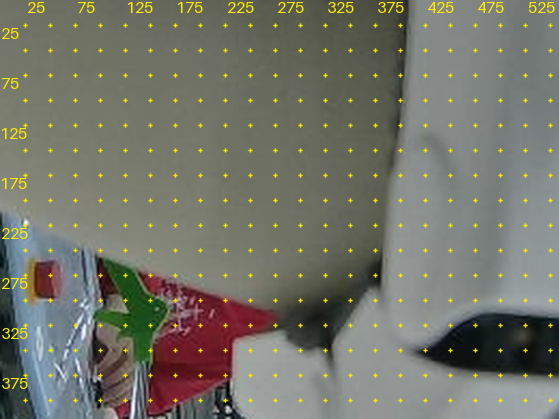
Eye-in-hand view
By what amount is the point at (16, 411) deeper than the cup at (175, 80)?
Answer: 67 cm, approximately.
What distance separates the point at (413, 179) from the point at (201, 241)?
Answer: 3 cm or so.
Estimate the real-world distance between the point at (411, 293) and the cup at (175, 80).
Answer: approx 4 cm
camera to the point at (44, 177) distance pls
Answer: Its depth is about 12 cm.
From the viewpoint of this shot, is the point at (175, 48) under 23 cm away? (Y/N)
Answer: Y
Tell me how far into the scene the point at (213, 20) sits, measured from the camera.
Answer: Around 11 cm.
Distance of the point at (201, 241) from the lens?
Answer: Maybe 11 cm.
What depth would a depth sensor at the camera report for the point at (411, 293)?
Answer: About 9 cm.
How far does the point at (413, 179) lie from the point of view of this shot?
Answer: Looks like 9 cm.
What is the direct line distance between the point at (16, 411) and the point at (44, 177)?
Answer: Roughly 70 cm.
